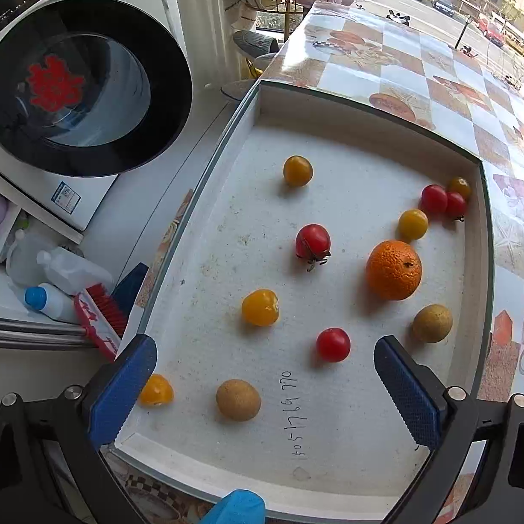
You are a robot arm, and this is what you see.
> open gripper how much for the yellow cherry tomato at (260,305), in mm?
21 mm
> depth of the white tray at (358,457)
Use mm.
131 mm
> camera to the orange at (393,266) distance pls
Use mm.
138 mm
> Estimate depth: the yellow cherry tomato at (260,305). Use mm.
147 mm
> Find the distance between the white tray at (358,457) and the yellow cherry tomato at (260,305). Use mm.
125 mm
